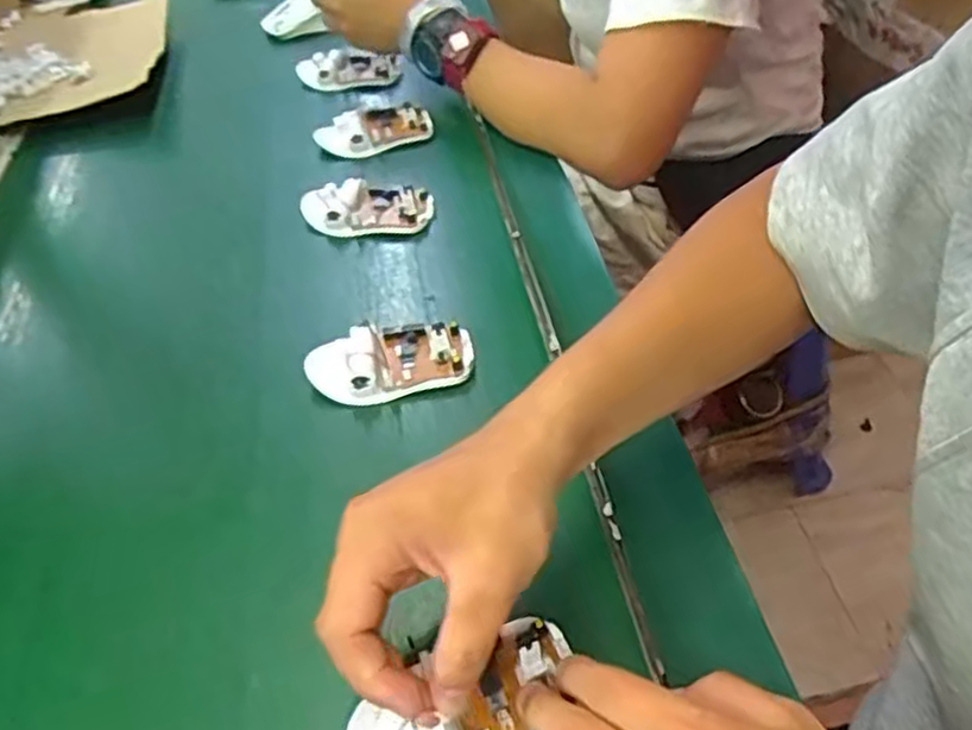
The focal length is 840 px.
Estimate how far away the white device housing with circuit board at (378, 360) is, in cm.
50.6
